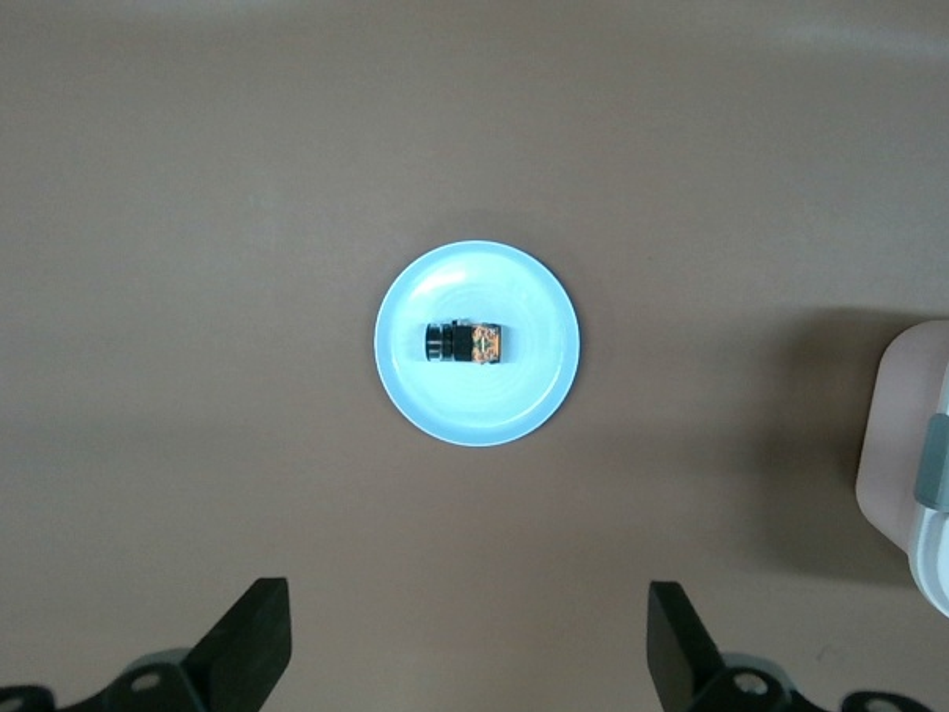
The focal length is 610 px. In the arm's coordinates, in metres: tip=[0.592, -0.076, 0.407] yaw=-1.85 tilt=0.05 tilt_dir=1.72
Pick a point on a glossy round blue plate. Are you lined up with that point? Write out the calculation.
Glossy round blue plate: at (476, 282)
Where the gripper would land: (517, 402)
Error right in the picture ≈ -0.035 m
Error up in the picture ≈ 0.111 m
Picture right, in the arm's axes = (cos(yaw), sin(yaw)) = (cos(-1.85), sin(-1.85)) = (-0.276, -0.961)
Picture up, in the arm's axes = (-sin(yaw), cos(yaw)) = (0.961, -0.276)
Move = error right · picture right + error up · picture up = -0.035 · (-0.276, -0.961) + 0.111 · (0.961, -0.276) = (0.116, 0.003) m
Goal = tip + move = (0.592, -0.076) + (0.116, 0.003) = (0.708, -0.073) m
Distance to move = √(0.116² + 0.003²) = 0.116 m
Lined up (within 0.02 m)? 0.116 ≥ 0.02, so no
